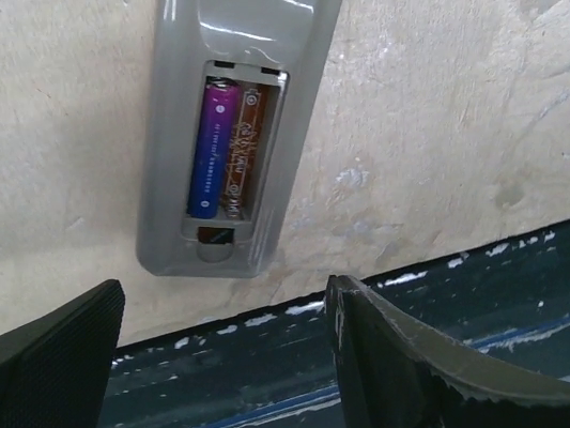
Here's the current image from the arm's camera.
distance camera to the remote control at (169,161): 133 mm
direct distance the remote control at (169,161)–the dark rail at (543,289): 202 mm
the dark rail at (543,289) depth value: 238 mm
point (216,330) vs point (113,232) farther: point (216,330)
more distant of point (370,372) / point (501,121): point (501,121)
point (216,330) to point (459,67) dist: 140 mm
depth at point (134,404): 208 mm
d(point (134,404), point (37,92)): 147 mm
